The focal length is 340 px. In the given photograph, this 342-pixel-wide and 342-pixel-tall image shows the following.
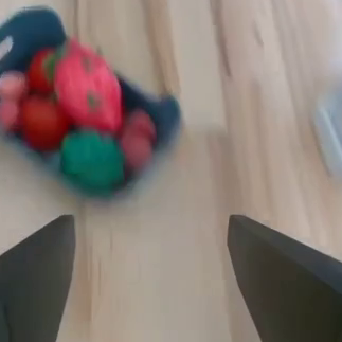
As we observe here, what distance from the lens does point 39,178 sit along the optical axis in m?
0.272

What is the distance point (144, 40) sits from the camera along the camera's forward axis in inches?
13.07

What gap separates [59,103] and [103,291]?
0.146 metres

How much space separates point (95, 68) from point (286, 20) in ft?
0.781

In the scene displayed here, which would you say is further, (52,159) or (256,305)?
(52,159)

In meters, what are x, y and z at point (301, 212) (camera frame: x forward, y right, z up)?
(0.321, 0.113, -0.036)

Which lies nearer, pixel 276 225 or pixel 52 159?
pixel 52 159

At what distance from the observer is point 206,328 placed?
0.895ft

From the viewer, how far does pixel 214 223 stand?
298mm

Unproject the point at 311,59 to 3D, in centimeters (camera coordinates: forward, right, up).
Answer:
(37.2, 14.2, 11.4)

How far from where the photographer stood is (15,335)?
0.058 metres

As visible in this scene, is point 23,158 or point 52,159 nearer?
point 52,159

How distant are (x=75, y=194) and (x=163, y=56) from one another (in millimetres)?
158

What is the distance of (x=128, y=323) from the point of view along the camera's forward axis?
0.260 metres

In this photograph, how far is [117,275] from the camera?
0.875 ft

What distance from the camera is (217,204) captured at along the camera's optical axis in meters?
0.303

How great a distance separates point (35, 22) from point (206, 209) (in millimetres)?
204

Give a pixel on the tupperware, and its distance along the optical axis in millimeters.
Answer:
[16,42], 254 millimeters
